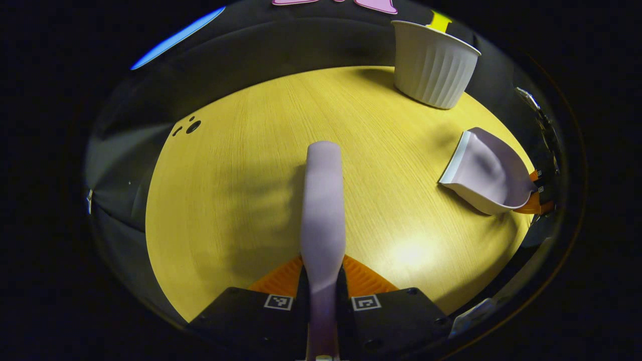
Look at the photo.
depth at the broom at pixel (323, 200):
12.5 centimetres
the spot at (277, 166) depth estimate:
21.1 centimetres
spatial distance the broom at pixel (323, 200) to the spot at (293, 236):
7.5 centimetres
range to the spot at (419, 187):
17.7 centimetres
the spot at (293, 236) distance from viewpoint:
16.7 centimetres
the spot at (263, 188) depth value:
19.8 centimetres
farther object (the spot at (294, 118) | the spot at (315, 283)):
the spot at (294, 118)
